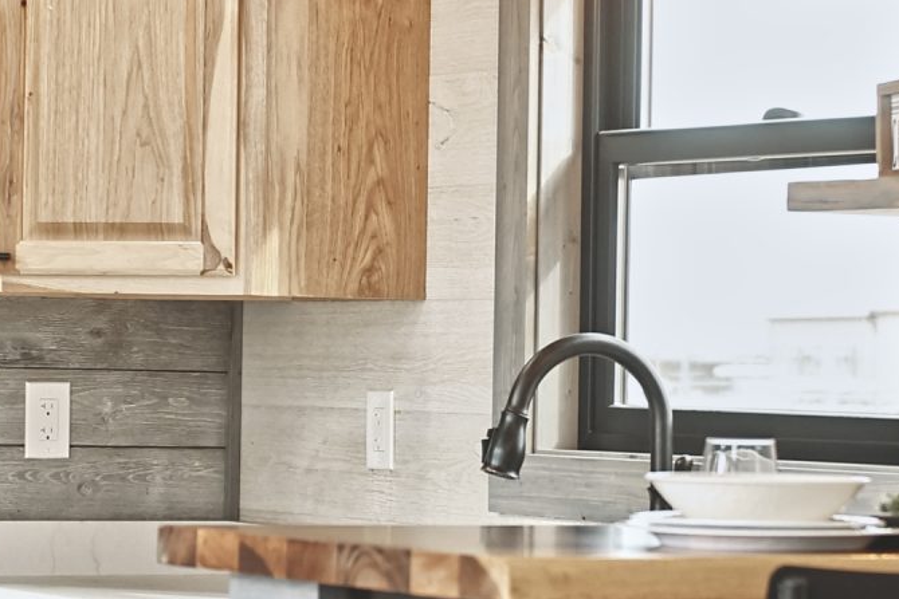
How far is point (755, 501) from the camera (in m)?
2.846
